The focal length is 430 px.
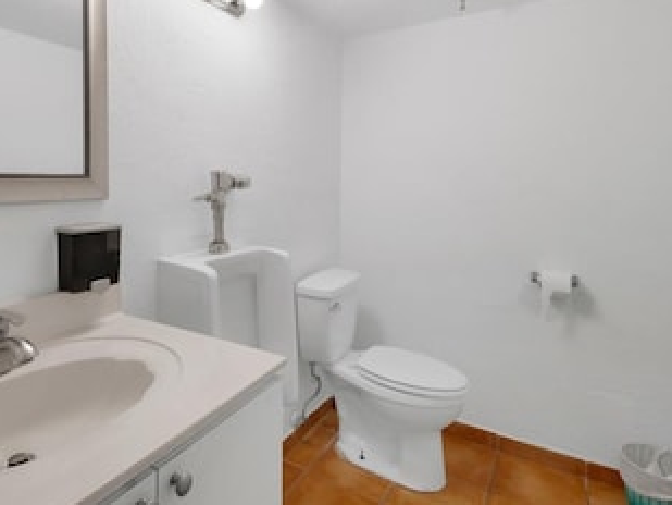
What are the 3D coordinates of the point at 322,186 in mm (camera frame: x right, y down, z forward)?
(-104, -366, 2155)

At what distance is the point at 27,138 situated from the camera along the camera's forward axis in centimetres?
88

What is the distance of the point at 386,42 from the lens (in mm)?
2080

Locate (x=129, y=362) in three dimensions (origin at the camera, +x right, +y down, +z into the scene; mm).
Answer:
(-471, 228, 943)

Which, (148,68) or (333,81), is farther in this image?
(333,81)

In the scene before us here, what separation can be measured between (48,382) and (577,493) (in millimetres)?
1939

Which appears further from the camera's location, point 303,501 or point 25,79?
point 303,501

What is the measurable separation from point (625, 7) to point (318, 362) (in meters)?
1.87

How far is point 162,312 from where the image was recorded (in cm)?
130

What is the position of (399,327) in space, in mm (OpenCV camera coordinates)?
(261, 325, 2316)

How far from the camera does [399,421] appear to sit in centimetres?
183

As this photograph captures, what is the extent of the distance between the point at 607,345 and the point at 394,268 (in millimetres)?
877

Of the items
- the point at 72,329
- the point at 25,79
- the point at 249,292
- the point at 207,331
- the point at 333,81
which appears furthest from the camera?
the point at 333,81

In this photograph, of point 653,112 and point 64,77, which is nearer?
point 64,77

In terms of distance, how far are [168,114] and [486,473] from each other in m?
1.87

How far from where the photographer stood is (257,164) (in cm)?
166

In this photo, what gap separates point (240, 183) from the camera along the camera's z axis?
1442 mm

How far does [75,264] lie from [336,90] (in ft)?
5.29

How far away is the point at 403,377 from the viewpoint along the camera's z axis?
6.00 feet

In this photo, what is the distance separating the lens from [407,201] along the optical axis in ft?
7.18

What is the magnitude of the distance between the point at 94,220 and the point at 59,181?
0.49 feet

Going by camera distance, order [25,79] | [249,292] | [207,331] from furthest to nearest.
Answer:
[249,292]
[207,331]
[25,79]

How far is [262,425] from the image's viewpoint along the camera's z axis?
3.09 ft
